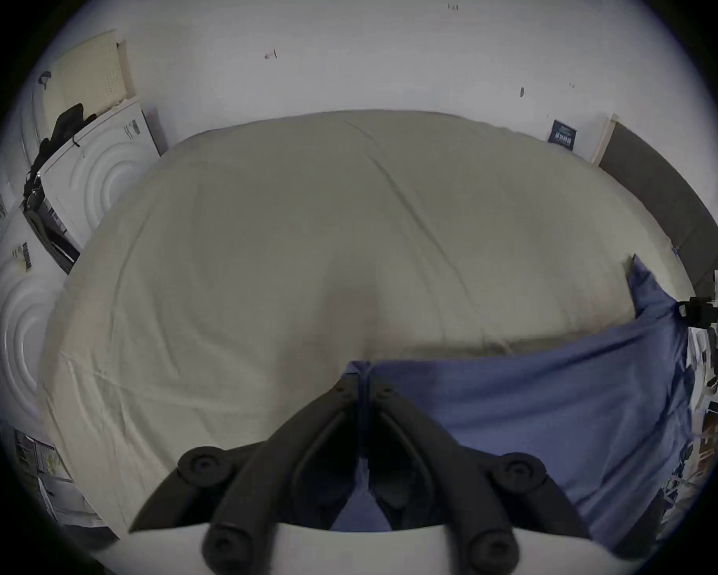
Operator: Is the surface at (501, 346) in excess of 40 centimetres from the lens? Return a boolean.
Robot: false
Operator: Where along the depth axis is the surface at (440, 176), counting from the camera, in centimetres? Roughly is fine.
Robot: approximately 31 centimetres
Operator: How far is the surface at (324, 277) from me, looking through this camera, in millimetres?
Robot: approximately 208 millimetres
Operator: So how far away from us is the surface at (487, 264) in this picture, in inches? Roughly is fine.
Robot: approximately 8 inches
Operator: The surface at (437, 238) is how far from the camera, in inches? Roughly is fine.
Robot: approximately 9 inches
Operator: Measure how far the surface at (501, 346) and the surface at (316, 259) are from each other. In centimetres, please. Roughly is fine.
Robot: approximately 19 centimetres
